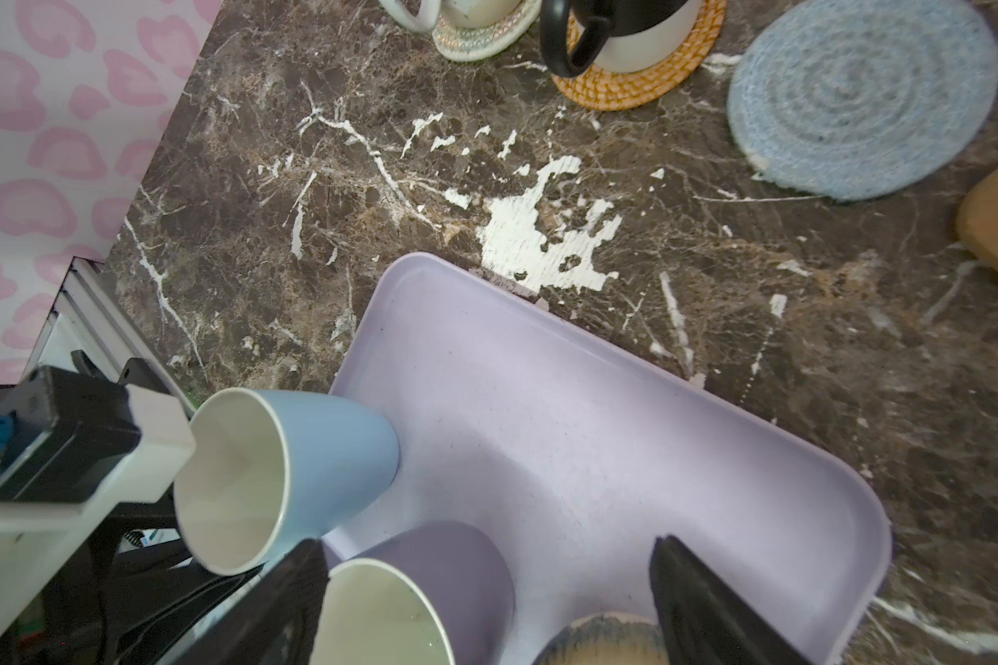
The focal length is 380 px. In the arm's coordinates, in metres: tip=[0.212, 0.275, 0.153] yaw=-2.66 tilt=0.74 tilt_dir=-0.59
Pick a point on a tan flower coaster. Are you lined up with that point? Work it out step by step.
Tan flower coaster: pixel (604, 91)
Where the gripper would land if it went straight down: (578, 472)
Offset right in the image ≈ 0.027 m
Offset up in the image ≈ 0.224 m
Image right, in the arm's axes = (cos(yaw), sin(yaw)) = (cos(-2.66), sin(-2.66)) = (-0.886, -0.463)
Image up, in the arm's axes = (-sin(yaw), cos(yaw)) = (0.463, -0.886)
Move = offset right · image right + offset up · image up = 0.027 · (-0.886, -0.463) + 0.224 · (0.463, -0.886) = (0.080, -0.211) m
Target = tip + move = (0.212, 0.275) + (0.080, -0.211) = (0.292, 0.064) m
Distance to move = √(0.080² + (-0.211)²) = 0.226 m
Lined up (within 0.02 m)? 0.226 ≥ 0.02, so no
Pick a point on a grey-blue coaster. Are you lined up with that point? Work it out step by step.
Grey-blue coaster: pixel (865, 83)
Where the gripper would land if it went straight down: (578, 472)
Offset right in the image ≈ 0.150 m
Offset up in the image ≈ 0.184 m
Image right, in the arm's axes = (cos(yaw), sin(yaw)) = (cos(-2.66), sin(-2.66)) = (-0.886, -0.463)
Image up, in the arm's axes = (-sin(yaw), cos(yaw)) = (0.463, -0.886)
Move = offset right · image right + offset up · image up = 0.150 · (-0.886, -0.463) + 0.184 · (0.463, -0.886) = (-0.048, -0.232) m
Target = tip + move = (0.212, 0.275) + (-0.048, -0.232) = (0.164, 0.043) m
Distance to move = √((-0.048)² + (-0.232)²) = 0.237 m
Lined up (within 0.02 m)? 0.237 ≥ 0.02, so no
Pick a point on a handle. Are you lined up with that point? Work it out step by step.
Handle: pixel (566, 65)
Where the gripper would land if it went straight down: (578, 472)
Offset right in the image ≈ 0.014 m, ignoring height (the point only appears left of the landing spot because of the viewpoint)
Offset up in the image ≈ 0.193 m
Image right, in the arm's axes = (cos(yaw), sin(yaw)) = (cos(-2.66), sin(-2.66)) = (-0.886, -0.463)
Image up, in the arm's axes = (-sin(yaw), cos(yaw)) = (0.463, -0.886)
Move = offset right · image right + offset up · image up = 0.014 · (-0.886, -0.463) + 0.193 · (0.463, -0.886) = (0.077, -0.177) m
Target = tip + move = (0.212, 0.275) + (0.077, -0.177) = (0.289, 0.098) m
Distance to move = √(0.077² + (-0.177)²) = 0.193 m
Lined up (within 0.02 m)? 0.193 ≥ 0.02, so no
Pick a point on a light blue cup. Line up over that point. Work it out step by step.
Light blue cup: pixel (293, 462)
Where the gripper would land if it went straight down: (578, 472)
Offset right in the image ≈ -0.123 m
Offset up in the image ≈ 0.010 m
Image right, in the arm's axes = (cos(yaw), sin(yaw)) = (cos(-2.66), sin(-2.66)) = (-0.886, -0.463)
Image up, in the arm's axes = (-sin(yaw), cos(yaw)) = (0.463, -0.886)
Move = offset right · image right + offset up · image up = -0.123 · (-0.886, -0.463) + 0.010 · (0.463, -0.886) = (0.114, 0.048) m
Target = tip + move = (0.212, 0.275) + (0.114, 0.048) = (0.326, 0.323) m
Distance to move = √(0.114² + 0.048²) = 0.124 m
Lined up before moving (within 0.02 m)? 0.124 ≥ 0.02, so no
